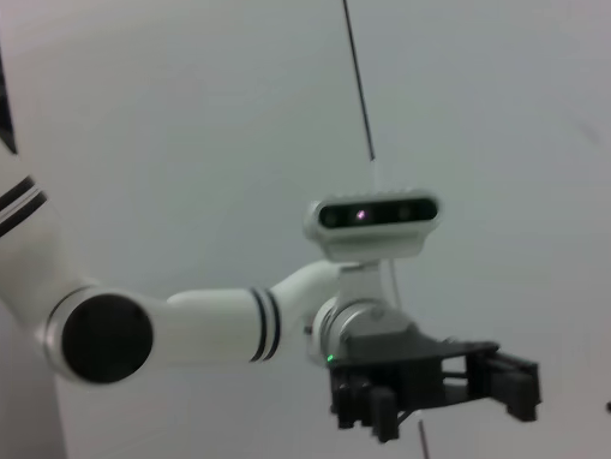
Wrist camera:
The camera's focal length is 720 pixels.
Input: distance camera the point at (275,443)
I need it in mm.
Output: 808mm
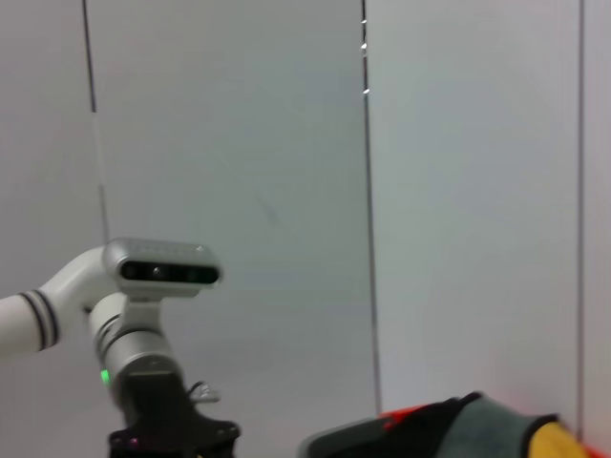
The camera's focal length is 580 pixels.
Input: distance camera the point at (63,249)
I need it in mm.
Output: 762mm
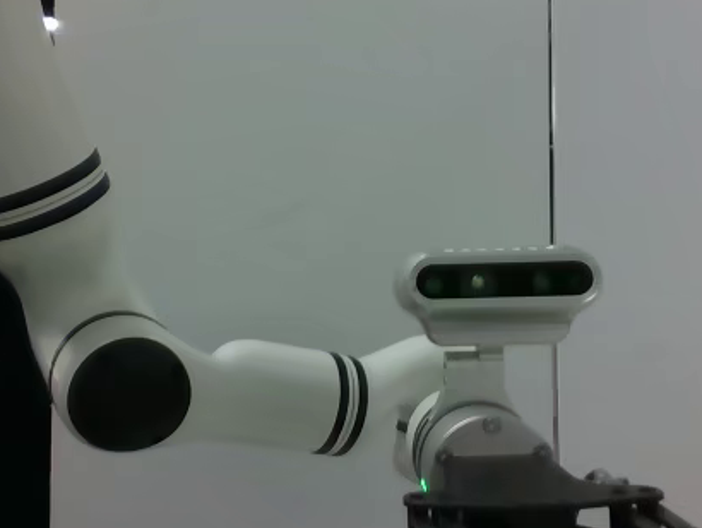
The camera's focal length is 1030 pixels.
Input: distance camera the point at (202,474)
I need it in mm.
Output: 810mm
